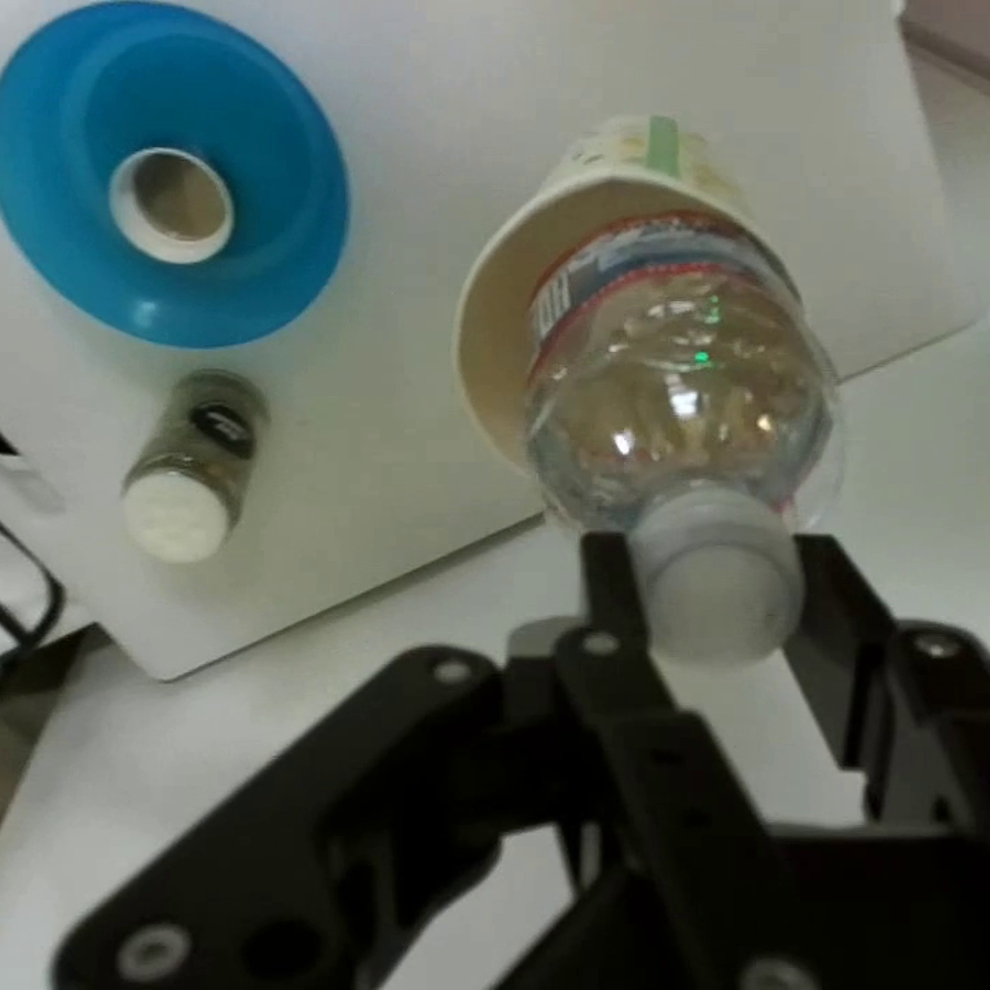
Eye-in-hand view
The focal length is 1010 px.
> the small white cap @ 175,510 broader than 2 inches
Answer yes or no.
No.
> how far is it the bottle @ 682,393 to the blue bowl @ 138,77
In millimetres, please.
Approximately 276 millimetres.
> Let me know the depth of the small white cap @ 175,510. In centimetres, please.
Approximately 37 centimetres.
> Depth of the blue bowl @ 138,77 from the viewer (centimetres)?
Approximately 36 centimetres.
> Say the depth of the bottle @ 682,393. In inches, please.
Approximately 7 inches.
